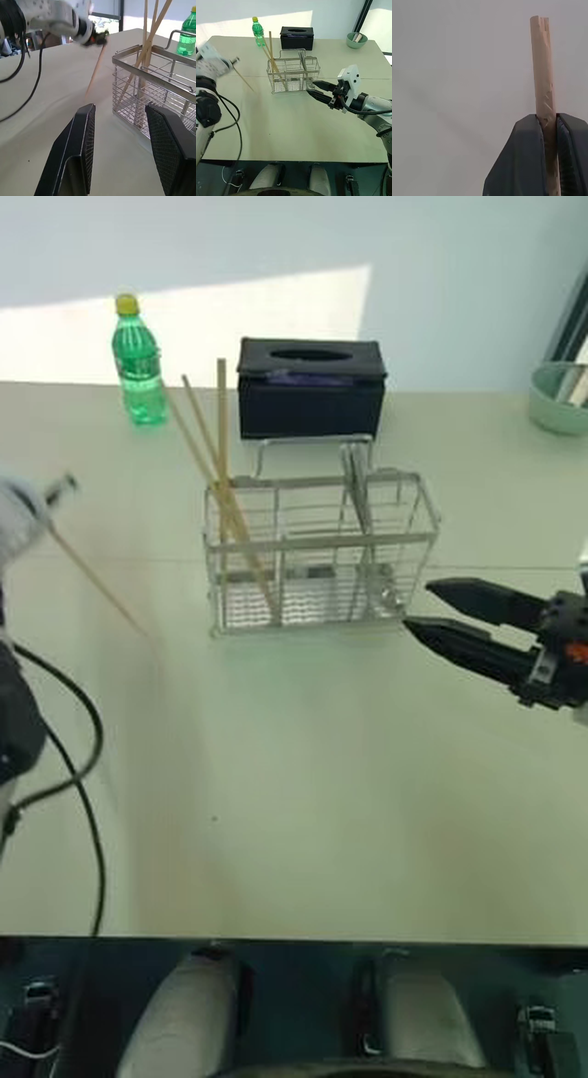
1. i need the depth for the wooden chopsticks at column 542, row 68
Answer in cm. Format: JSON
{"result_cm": 9.6}
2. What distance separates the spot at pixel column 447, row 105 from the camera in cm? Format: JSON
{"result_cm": 19.4}
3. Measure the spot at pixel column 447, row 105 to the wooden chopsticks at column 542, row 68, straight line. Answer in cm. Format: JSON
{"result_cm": 11.1}
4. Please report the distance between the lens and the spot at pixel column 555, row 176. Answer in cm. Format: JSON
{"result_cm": 8.9}
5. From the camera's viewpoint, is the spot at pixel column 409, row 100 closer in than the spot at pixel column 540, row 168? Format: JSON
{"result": false}
